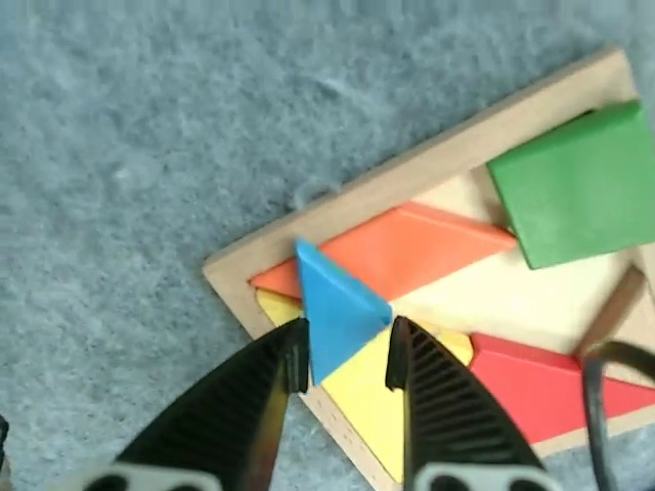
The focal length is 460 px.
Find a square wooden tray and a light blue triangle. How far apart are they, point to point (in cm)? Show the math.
Square wooden tray: at (409, 179), depth ≈ 11.9 cm
Light blue triangle: at (344, 306), depth ≈ 12.1 cm
Offset across the image ≈ 3.7 cm
Depth offset = 12.1 - 11.9 = 0.2 cm
Straight-line distance = sqrt(offset across the image^2 + depth offset^2) = sqrt(3.7^2 + 0.2^2) = 3.7 cm
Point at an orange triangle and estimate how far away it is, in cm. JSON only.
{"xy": [430, 246], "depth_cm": 12.7}
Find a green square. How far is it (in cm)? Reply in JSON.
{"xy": [577, 183], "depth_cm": 11.2}
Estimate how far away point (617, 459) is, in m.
0.17
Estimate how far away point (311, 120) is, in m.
0.12
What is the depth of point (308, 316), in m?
0.12
